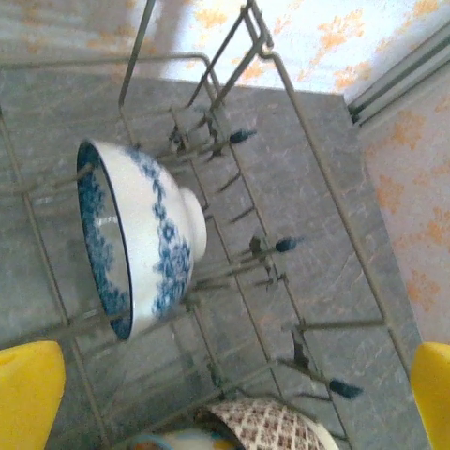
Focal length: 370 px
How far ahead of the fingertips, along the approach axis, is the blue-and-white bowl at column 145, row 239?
7.9 cm.

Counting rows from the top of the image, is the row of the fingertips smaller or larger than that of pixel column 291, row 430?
Smaller.

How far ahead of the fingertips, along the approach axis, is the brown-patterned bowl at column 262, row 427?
6.3 cm.

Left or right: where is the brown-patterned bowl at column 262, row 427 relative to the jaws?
Right.

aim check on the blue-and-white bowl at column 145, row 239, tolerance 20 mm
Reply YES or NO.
NO.

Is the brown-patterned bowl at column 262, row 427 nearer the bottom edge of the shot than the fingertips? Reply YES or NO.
YES.

